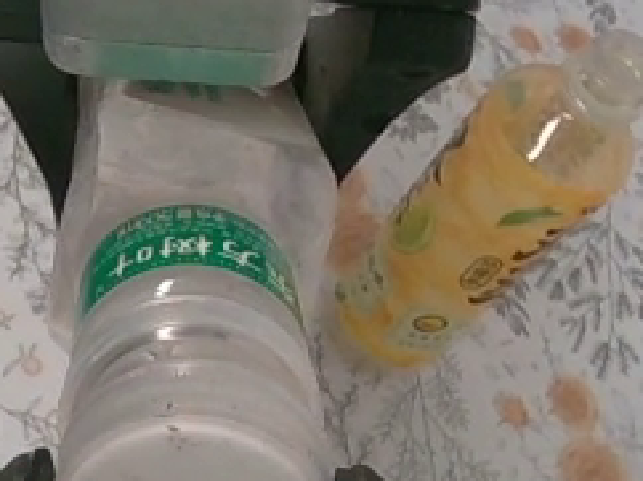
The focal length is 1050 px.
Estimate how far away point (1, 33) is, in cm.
20.9
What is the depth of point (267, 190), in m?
0.196
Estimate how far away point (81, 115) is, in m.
0.234
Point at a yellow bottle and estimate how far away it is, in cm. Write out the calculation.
Position in the image: (540, 155)
Edge pixels: (449, 141), (548, 240)
Apparent size = √((548 − 449)² + (240 − 141)²) = 140 px
Physical size ≈ 5.5 cm
Depth = focal length × physical size ÷ apparent size = 1050 × 5.5 ÷ 140 = 41.2 cm
